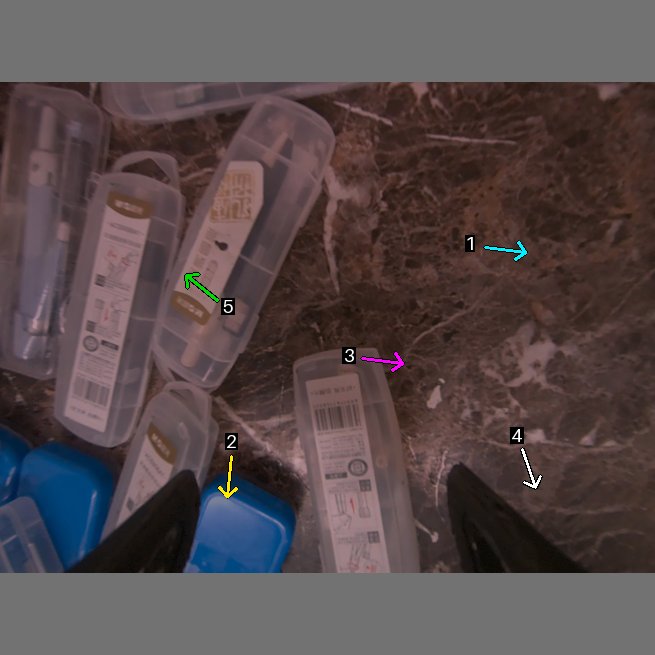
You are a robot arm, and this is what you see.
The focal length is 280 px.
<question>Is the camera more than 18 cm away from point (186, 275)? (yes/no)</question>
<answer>no</answer>
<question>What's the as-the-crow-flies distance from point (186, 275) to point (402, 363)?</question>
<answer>about 11.2 cm</answer>
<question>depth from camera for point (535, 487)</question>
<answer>about 13.4 cm</answer>
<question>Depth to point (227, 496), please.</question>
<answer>about 13.4 cm</answer>
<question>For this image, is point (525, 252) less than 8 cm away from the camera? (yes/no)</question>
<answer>no</answer>
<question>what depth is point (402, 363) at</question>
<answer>about 13.7 cm</answer>
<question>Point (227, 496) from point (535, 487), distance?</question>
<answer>about 14.8 cm</answer>
